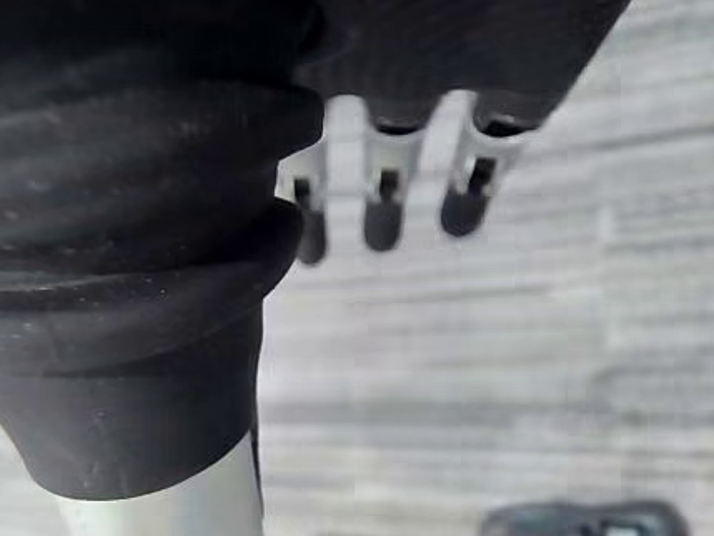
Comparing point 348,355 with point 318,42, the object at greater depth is point 348,355.
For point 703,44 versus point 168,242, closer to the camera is point 168,242.
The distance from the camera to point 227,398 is 70 mm.
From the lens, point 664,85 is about 543 mm away.
